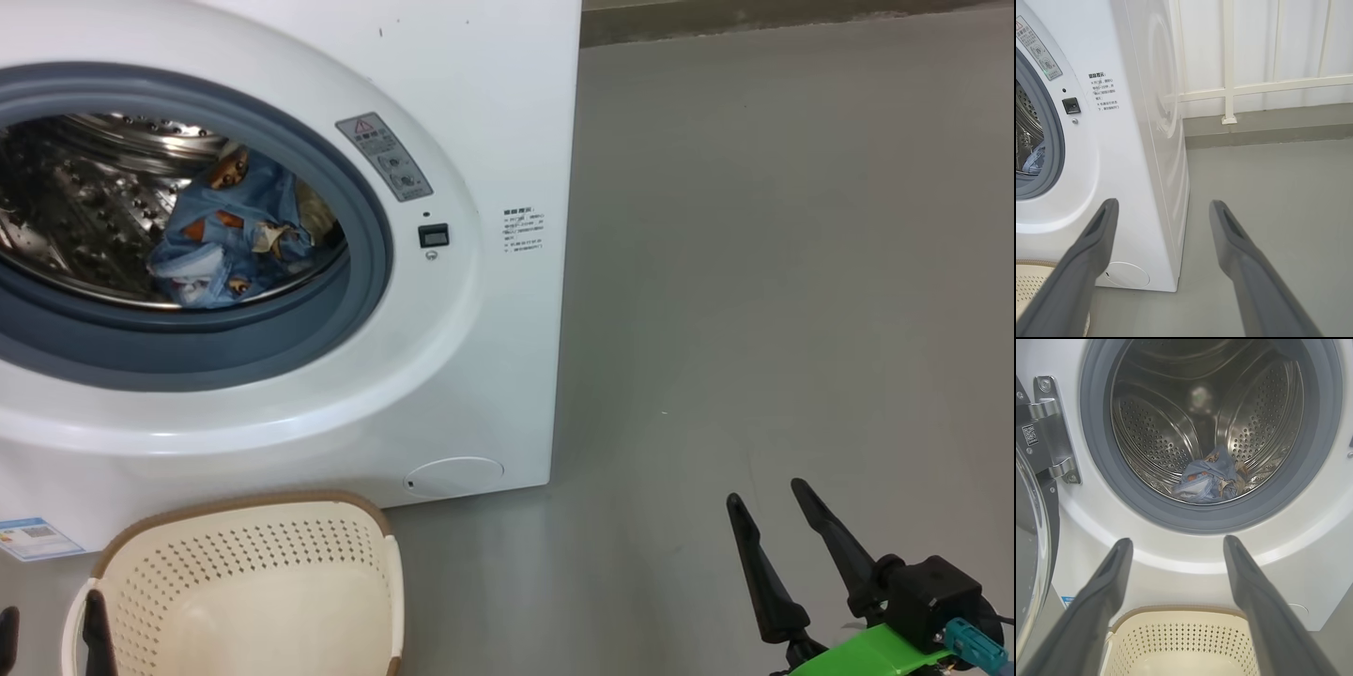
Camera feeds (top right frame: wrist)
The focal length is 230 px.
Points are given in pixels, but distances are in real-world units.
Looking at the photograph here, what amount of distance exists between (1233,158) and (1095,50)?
813 mm

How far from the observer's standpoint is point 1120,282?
1.652ft

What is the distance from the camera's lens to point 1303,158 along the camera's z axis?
0.93 meters

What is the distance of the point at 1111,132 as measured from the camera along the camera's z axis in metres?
0.30

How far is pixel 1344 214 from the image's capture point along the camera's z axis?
67.7 cm

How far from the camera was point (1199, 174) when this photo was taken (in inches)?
36.44

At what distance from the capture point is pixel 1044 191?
1.313 feet

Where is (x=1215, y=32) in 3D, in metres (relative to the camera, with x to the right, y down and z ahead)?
(0.121, -0.536, 0.912)

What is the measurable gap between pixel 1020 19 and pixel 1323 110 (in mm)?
1183

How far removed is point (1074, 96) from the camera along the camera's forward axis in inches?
11.72

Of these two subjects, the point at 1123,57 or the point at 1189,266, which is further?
the point at 1189,266

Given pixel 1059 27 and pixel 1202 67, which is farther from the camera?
pixel 1202 67

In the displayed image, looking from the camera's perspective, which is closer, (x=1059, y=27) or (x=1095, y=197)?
(x=1059, y=27)

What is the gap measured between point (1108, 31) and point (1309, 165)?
845 mm

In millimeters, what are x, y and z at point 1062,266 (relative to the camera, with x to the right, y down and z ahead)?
(-34, 28, 60)

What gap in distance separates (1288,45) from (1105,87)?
3.035 feet

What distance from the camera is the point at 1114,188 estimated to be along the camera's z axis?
354mm

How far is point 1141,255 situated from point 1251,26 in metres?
0.93

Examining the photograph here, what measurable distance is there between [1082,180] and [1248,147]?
32.53 inches

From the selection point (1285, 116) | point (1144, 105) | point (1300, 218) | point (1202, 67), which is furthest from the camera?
point (1285, 116)

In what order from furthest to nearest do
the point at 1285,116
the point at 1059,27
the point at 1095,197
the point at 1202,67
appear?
1. the point at 1285,116
2. the point at 1202,67
3. the point at 1095,197
4. the point at 1059,27

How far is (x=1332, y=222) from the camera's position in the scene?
0.66 meters

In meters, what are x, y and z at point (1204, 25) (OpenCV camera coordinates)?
(0.076, -0.561, 0.899)
